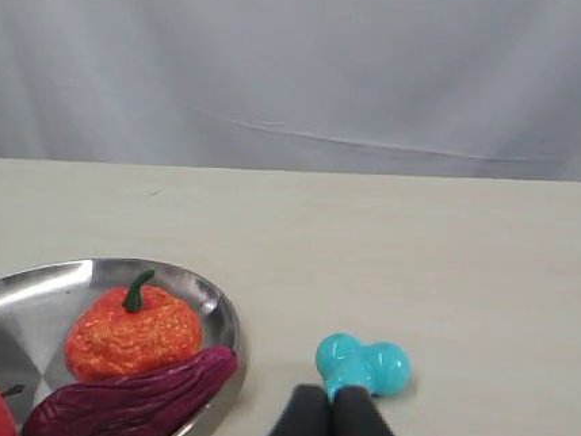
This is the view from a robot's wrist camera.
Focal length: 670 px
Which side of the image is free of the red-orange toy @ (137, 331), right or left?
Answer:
right
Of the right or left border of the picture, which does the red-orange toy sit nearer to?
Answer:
left
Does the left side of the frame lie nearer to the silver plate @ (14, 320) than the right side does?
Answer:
yes
